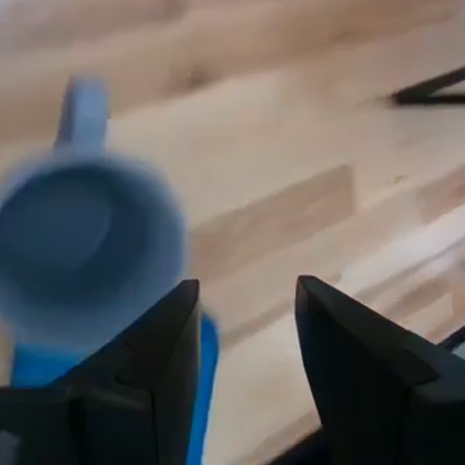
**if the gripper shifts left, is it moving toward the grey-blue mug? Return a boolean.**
True

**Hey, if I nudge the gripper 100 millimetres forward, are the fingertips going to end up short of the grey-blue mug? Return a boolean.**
True

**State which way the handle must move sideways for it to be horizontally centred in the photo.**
Right

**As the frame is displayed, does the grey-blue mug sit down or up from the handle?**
Down

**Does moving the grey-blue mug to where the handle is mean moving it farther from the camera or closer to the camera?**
Closer

